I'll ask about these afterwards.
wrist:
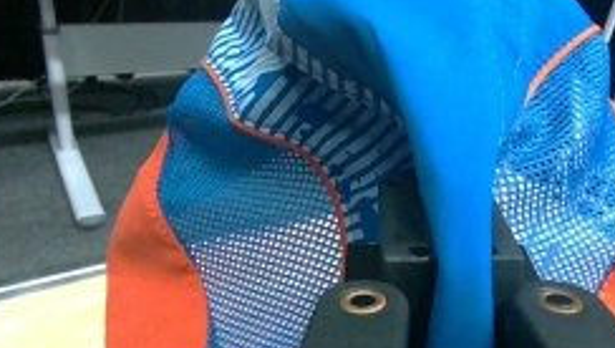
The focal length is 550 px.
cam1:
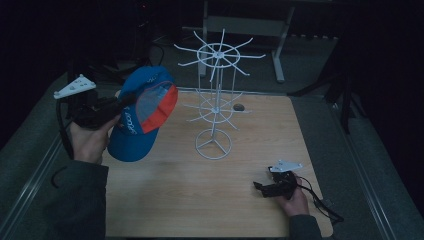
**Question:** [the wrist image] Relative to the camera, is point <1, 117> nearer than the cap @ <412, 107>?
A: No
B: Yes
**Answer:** A

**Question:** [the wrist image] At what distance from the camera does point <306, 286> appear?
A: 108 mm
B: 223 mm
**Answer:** A

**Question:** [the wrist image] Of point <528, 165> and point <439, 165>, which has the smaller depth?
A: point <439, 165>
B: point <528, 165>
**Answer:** A

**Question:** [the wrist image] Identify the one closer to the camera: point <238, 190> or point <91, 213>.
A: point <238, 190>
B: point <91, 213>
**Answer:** A

